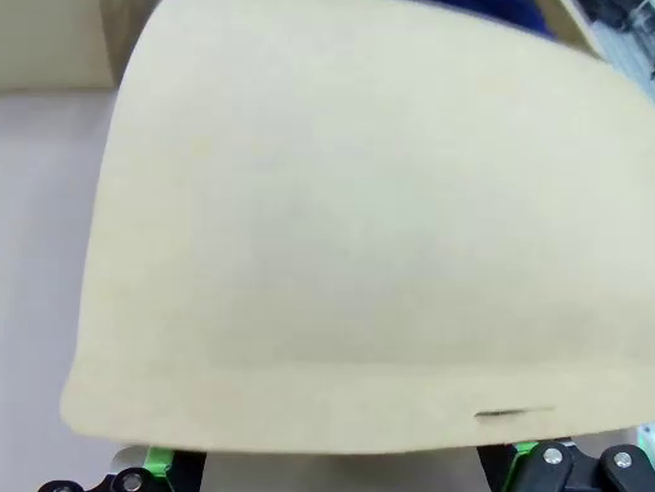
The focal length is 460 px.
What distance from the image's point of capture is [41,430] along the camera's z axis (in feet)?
0.546

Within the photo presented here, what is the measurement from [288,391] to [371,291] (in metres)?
0.035

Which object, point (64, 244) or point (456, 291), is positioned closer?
point (456, 291)

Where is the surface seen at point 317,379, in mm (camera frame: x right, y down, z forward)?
(-2, 33, 111)

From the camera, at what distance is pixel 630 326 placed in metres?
0.129

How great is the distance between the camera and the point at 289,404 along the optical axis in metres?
0.105

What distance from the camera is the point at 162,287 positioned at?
11.4 cm

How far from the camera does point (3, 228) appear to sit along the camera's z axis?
211 mm

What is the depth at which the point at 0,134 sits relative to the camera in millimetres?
239

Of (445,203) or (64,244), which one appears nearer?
(445,203)

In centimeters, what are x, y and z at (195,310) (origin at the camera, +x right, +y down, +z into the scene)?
(-3.3, 1.6, 11.3)

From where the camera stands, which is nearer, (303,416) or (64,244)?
(303,416)

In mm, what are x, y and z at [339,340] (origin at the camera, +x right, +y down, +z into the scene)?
(3, 24, 117)

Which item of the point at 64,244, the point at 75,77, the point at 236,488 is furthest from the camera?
the point at 75,77

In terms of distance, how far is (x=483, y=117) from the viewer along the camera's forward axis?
161mm

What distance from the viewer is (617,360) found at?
124 millimetres

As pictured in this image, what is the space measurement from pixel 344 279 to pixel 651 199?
0.452 ft

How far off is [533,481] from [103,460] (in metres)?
0.168

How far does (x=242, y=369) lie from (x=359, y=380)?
2.9 centimetres

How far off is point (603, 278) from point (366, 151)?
0.090 metres

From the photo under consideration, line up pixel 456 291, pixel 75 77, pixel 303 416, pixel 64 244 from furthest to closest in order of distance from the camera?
pixel 75 77
pixel 64 244
pixel 456 291
pixel 303 416

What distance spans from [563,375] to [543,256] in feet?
0.124

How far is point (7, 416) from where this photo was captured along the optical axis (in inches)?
6.52
